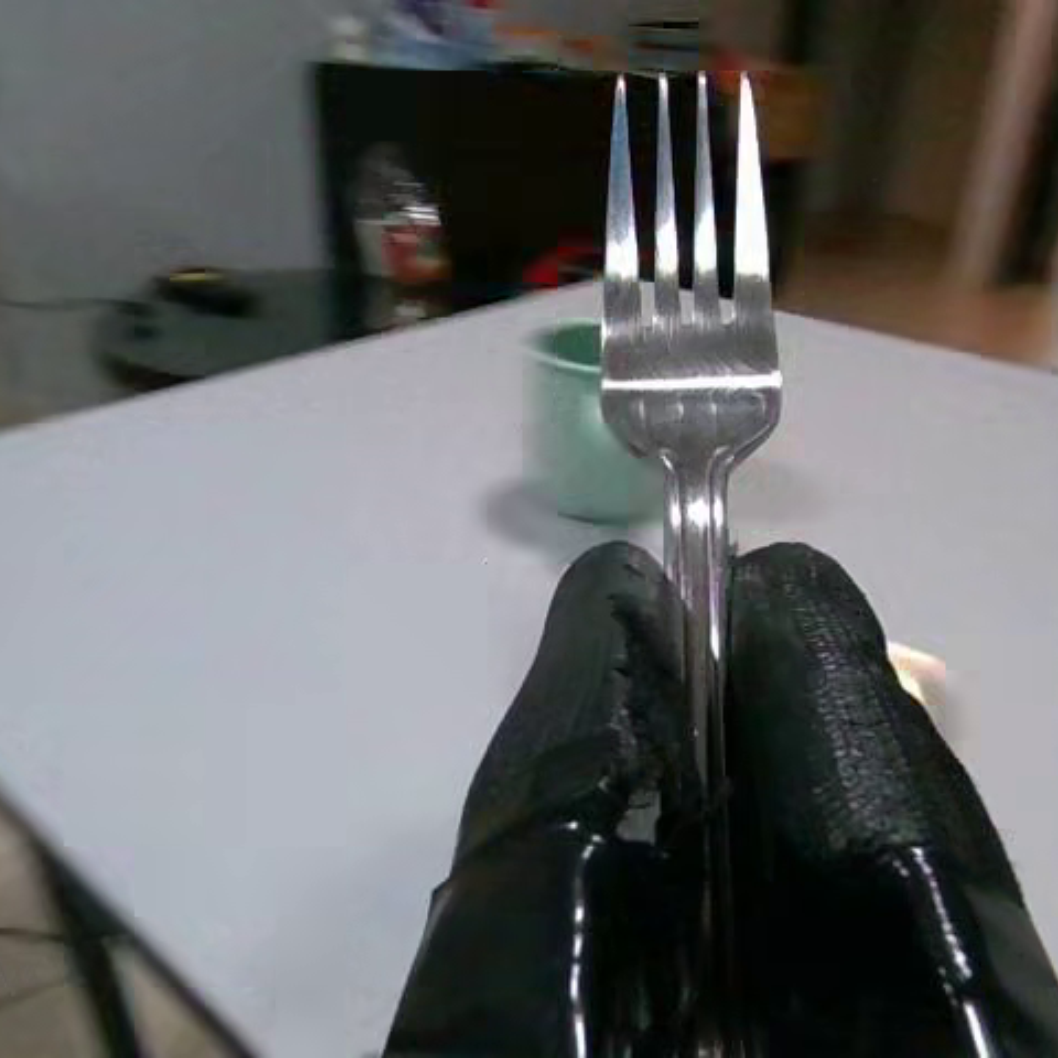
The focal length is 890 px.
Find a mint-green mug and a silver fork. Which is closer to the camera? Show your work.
Mint-green mug: pixel (578, 419), depth ≈ 36.9 cm
Silver fork: pixel (686, 353), depth ≈ 12.1 cm
Comparison: 12.1 < 36.9
Answer: silver fork
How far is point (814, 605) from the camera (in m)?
0.08
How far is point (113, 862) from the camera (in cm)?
22.6
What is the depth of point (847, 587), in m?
0.09
